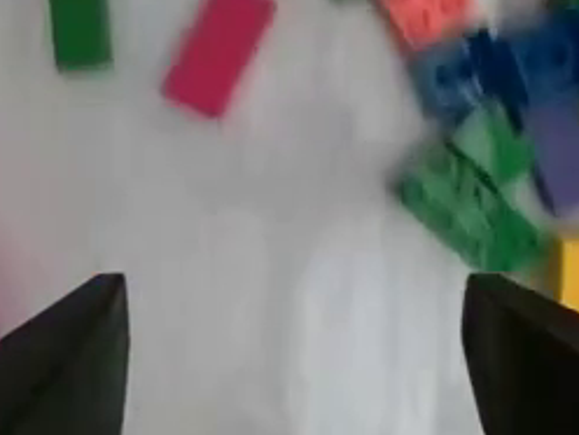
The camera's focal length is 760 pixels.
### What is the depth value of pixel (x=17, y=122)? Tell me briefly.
348 mm, roughly.

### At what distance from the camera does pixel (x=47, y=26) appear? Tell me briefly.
Somewhere near 343 mm.

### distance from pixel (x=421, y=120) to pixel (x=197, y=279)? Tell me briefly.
About 125 mm apart.

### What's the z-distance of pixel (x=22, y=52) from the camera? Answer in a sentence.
The camera is 344 mm from pixel (x=22, y=52).

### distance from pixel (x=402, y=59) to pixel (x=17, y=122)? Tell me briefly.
Around 180 mm.

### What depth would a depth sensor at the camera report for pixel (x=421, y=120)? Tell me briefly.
About 347 mm.

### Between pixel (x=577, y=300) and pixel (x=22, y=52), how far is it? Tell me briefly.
approx 267 mm

